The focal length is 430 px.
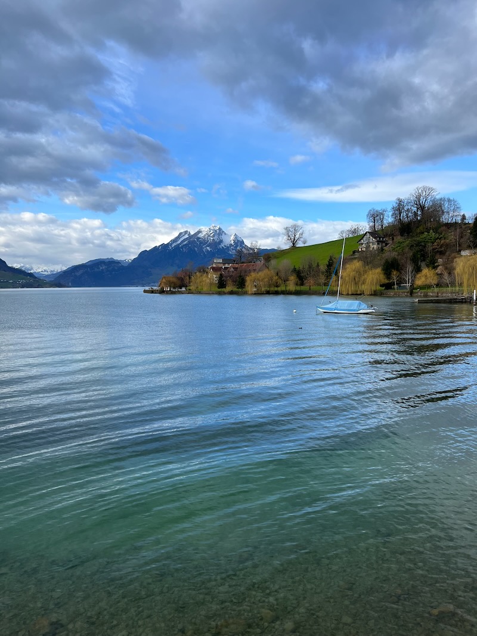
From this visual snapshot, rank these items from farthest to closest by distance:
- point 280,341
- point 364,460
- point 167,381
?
point 280,341
point 167,381
point 364,460

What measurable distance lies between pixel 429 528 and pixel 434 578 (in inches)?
55.0

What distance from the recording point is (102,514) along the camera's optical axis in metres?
7.98

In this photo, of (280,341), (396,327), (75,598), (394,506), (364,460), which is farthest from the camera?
(396,327)

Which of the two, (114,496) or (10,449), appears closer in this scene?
(114,496)

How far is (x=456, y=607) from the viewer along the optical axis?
17.9ft

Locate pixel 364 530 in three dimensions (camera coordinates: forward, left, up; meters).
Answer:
(7.30, -2.15, -3.65)

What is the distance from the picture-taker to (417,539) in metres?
7.00

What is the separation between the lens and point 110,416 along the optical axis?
14625 millimetres

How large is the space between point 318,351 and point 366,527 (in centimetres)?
2248

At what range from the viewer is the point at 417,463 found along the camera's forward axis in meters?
10.1

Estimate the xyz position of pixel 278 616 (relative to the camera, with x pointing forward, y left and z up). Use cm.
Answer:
(538, -51, -377)

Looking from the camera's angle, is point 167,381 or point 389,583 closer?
point 389,583

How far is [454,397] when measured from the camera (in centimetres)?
1641

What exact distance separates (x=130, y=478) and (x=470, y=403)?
12433 mm

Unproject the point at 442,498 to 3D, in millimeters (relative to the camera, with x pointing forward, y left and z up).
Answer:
(8367, -4008, -3544)

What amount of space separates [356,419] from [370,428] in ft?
3.46

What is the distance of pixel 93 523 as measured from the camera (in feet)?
25.2

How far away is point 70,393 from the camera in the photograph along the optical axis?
17766 mm

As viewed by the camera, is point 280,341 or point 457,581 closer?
point 457,581

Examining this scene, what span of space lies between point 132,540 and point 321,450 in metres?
5.56

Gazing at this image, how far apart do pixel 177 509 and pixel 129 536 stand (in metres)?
1.08

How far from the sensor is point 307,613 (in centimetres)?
540
